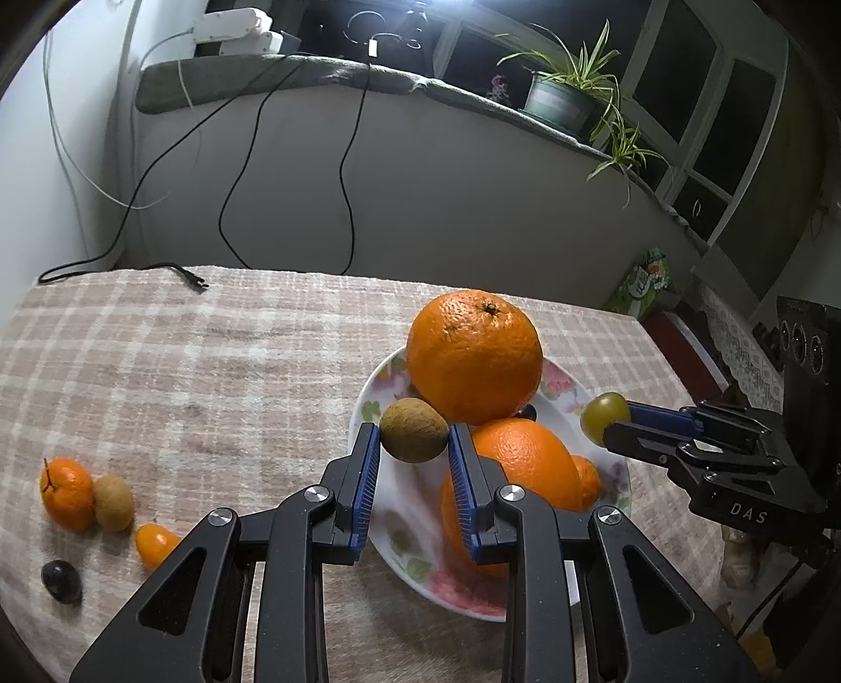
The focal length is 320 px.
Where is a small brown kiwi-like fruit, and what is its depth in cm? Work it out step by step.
Position in the image: (414, 430)
Endpoints: (387, 408), (437, 456)
Size in the image = √((437 − 387)² + (456 − 408)²) = 69 px
Actual size ≈ 2.7 cm
Distance = focal length × actual size ÷ size in the image = 320 × 2.7 ÷ 69 = 12.5 cm
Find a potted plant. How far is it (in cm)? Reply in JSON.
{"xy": [563, 95], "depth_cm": 42.6}
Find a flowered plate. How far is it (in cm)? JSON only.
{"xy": [367, 400], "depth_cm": 15.9}
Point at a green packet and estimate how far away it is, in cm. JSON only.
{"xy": [644, 284], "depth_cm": 71.4}
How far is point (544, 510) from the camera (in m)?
0.070
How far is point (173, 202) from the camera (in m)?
0.366
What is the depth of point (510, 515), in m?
0.073
